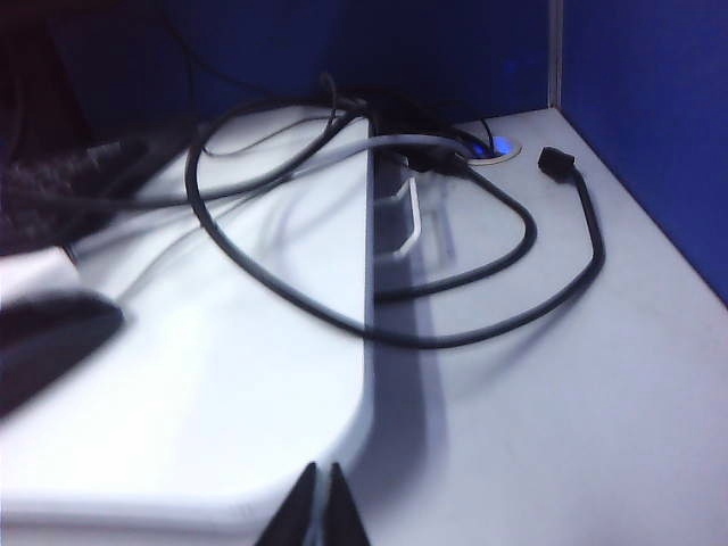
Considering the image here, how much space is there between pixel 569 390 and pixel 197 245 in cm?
23.8

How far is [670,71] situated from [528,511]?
0.917ft

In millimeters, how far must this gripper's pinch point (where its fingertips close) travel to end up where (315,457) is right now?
98

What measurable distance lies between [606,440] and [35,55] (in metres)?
0.527

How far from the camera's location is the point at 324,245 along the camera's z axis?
12.00 inches

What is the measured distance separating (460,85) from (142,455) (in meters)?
0.483

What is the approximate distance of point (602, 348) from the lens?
28.0 centimetres

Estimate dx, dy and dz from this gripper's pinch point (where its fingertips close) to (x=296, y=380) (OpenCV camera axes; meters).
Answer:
(-0.023, 0.009, 0.125)

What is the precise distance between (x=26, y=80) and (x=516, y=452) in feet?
1.643

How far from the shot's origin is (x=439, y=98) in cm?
56.6

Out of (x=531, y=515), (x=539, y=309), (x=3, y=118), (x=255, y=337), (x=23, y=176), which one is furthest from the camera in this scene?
(x=3, y=118)

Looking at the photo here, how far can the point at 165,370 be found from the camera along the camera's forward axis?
0.794ft

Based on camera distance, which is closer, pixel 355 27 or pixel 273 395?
pixel 273 395

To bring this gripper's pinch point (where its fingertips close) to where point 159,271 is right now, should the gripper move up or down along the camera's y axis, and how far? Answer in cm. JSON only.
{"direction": "up", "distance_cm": 3.7}

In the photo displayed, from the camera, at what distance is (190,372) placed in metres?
0.238

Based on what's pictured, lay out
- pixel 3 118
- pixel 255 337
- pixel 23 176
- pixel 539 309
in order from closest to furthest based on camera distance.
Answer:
1. pixel 255 337
2. pixel 539 309
3. pixel 23 176
4. pixel 3 118

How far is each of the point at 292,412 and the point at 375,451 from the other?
0.063m

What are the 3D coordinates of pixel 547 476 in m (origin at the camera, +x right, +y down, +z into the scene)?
(0.077, 0.089, 0.226)

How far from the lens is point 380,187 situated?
468mm

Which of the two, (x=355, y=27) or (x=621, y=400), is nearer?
(x=621, y=400)

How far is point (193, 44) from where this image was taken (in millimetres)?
533

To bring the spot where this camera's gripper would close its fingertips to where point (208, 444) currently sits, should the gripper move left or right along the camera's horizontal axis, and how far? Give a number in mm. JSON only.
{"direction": "left", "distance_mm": 54}

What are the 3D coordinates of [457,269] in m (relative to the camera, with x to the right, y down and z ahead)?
(0.061, -0.002, 0.361)

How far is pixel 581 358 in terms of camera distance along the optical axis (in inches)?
10.87

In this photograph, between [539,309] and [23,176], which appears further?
[23,176]

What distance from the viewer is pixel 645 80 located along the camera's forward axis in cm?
36.0

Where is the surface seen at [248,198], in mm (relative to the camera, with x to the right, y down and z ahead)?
(-90, -54, 383)
